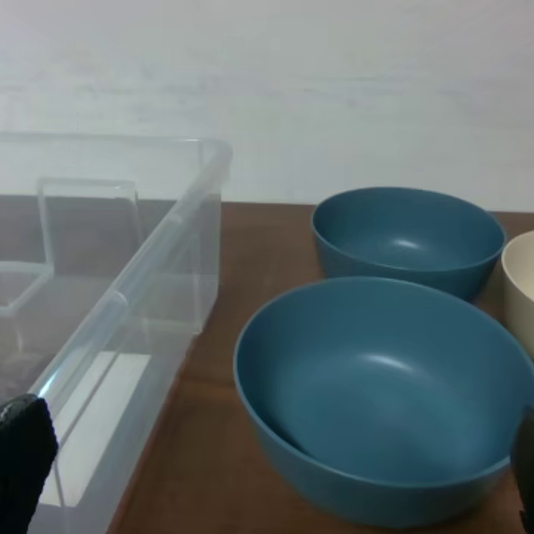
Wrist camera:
In this wrist-cam shot, is the blue bowl at pixel column 387, row 380 on the left or the right side of the fingers?
a) right
b) left
a) right
What forward distance along the approach axis separates the fingertips from the blue bowl at pixel column 387, row 380?
a) 13.7 centimetres
b) 29.5 centimetres
c) 20.1 centimetres
d) 9.3 centimetres
c) 20.1 centimetres
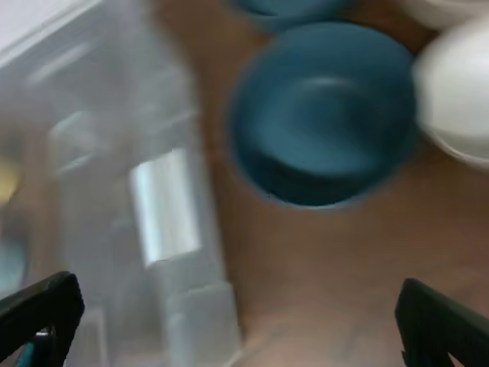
In this wrist-cam shot, is the blue bowl at pixel column 324, row 132 on the left or the right side of the fingers?
a) right
b) left
a) right
What forward distance along the approach axis separates the fingertips from the blue bowl at pixel column 324, row 132?
a) 45.1 centimetres
b) 24.9 centimetres
b) 24.9 centimetres
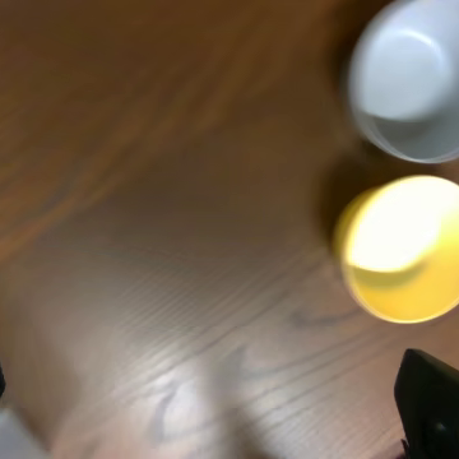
In this wrist-cam shot, is the yellow bowl at pixel column 409, row 287 on the left or the right side of the fingers?
a) right
b) left
a) right
What forward distance along the approach axis separates the fingertips from the white bowl at pixel column 432, row 61?
a) 51.9 centimetres
b) 90.0 centimetres
c) 29.9 centimetres
c) 29.9 centimetres
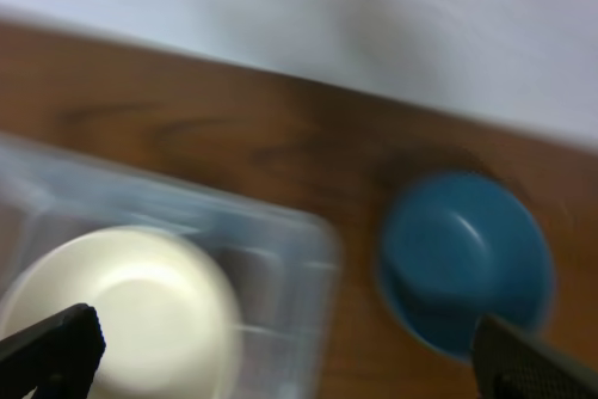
In this wrist-cam shot, is the blue bowl at pixel column 466, row 258 on the left or the right side of the fingers?
a) right
b) left
a) right
What forward distance along the approach axis separates the fingertips from the blue bowl at pixel column 466, row 258?
a) 28.3 centimetres
b) 59.6 centimetres
a) 28.3 centimetres
